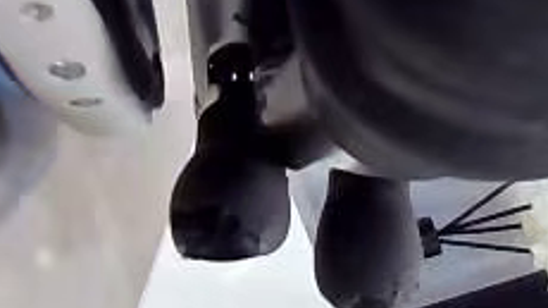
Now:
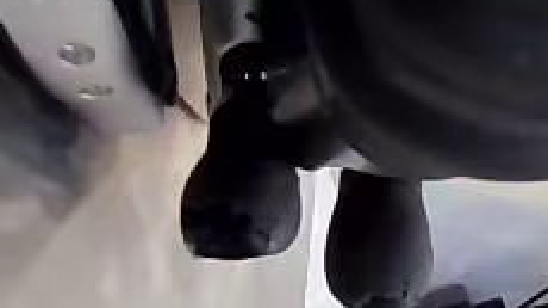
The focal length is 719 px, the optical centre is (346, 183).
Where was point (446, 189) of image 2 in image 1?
hidden
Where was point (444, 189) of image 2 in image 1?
hidden
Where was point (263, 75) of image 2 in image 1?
on the gripper
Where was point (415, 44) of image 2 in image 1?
on the gripper
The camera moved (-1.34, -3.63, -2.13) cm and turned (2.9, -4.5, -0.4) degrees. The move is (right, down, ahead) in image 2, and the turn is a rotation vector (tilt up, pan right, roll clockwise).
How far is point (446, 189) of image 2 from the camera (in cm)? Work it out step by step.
Same point in image 1: hidden, so can't triangulate
Depth ≈ 43.4 cm
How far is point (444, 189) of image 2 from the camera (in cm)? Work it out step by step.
Same point in image 1: hidden, so can't triangulate
Depth ≈ 43.4 cm
